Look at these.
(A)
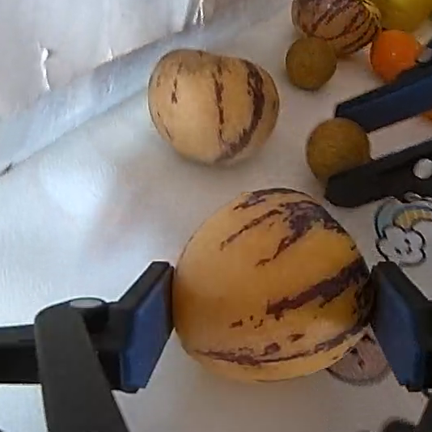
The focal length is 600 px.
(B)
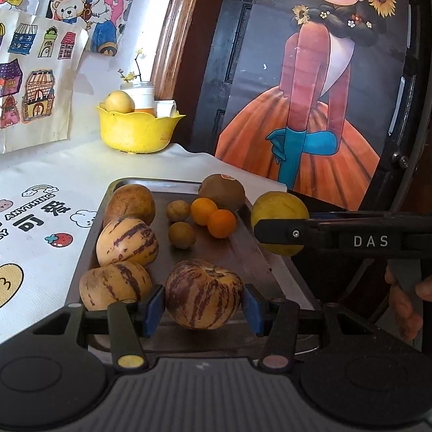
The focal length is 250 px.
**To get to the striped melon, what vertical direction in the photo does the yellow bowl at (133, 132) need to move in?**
down

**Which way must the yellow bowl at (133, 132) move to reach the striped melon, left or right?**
right

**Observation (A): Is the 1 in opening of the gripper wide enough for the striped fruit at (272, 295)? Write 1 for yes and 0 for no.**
0

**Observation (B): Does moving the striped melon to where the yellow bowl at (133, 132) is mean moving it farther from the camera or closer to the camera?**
farther

